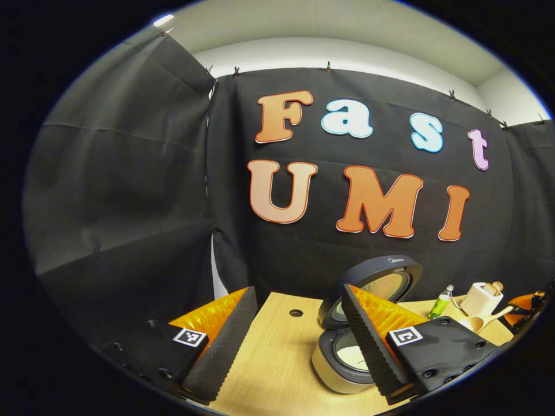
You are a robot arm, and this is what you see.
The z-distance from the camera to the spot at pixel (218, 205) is 37.8 inches.
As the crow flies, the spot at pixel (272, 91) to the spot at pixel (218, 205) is 29.8 inches.
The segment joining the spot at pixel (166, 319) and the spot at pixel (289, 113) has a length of 47.5 inches.
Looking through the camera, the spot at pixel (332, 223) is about 30.6 inches away.
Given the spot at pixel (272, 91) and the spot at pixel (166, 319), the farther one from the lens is the spot at pixel (272, 91).
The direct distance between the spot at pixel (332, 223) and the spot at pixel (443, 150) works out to 27.8 inches.
